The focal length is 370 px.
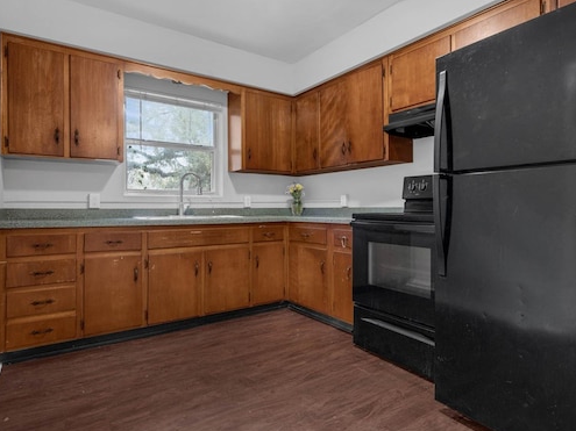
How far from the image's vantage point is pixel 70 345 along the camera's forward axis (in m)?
2.71

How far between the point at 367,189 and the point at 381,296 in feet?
4.57

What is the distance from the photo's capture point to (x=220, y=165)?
13.2ft

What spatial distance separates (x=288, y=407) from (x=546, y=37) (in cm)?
204

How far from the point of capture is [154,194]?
365 centimetres

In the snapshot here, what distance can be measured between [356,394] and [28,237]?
7.81 ft

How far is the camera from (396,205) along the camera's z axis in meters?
3.30

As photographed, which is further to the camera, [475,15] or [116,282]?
[116,282]

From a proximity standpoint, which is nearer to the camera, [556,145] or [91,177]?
[556,145]

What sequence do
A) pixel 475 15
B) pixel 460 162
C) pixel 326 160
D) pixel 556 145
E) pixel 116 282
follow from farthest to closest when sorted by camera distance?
pixel 326 160
pixel 116 282
pixel 475 15
pixel 460 162
pixel 556 145

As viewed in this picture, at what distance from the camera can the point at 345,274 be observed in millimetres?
3035

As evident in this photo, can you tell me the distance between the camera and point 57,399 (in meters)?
2.02

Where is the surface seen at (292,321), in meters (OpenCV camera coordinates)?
(0.04, 0.96, 3.34)

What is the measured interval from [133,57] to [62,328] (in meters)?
2.27

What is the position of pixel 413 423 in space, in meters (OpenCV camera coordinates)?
(0.60, 1.00, 1.76)

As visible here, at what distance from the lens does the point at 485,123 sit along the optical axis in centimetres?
160

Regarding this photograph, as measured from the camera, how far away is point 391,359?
7.97 ft

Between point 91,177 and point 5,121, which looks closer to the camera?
point 5,121

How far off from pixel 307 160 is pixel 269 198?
27.5 inches

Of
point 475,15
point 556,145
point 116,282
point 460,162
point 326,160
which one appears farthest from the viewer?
point 326,160

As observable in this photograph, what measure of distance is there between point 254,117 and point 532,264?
3.06m

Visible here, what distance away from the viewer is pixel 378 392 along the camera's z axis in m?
2.05

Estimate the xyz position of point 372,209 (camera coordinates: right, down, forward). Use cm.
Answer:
(83, -6, 353)
